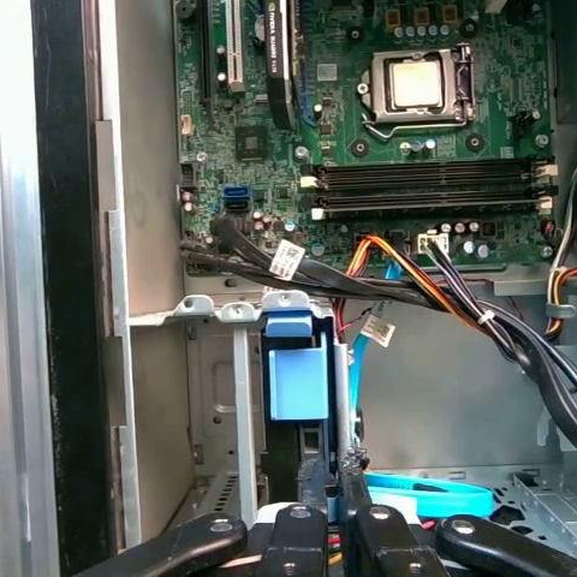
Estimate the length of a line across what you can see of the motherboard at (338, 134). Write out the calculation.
Physical size ≈ 24.2 cm
Edges: (180, 134), (551, 134)
Size in the image = 551 - 180 = 371 px
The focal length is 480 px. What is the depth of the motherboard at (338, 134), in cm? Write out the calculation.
Distance = focal length · physical size / size in the image = 480 · 24.2 / 371 = 31.3 cm
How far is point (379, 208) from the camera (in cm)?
27.9
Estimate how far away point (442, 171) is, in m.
0.304
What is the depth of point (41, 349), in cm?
34.0
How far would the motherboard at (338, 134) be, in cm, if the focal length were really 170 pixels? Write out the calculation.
Distance = focal length · physical size / size in the image = 170 · 24.2 / 371 = 11.1 cm
